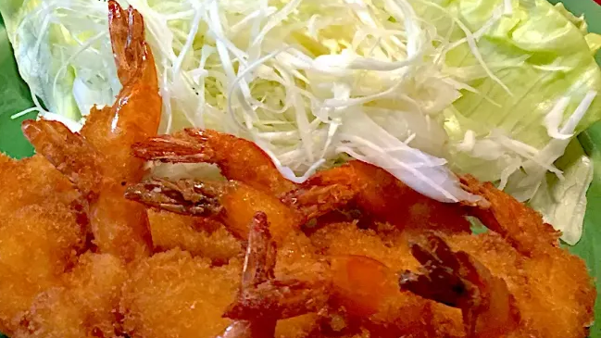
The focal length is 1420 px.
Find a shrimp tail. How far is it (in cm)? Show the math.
Location: (462, 290)
Endpoints: (410, 243), (510, 332)
Size in the image = √((510 - 410)² + (332 - 243)²) = 134 px
Physical size ≈ 3.4 cm
Depth = focal length · physical size / size in the image = 1420 · 3.4 / 134 = 36.0 cm
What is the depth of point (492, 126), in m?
0.45
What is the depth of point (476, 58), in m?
0.44
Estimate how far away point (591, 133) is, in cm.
44.1
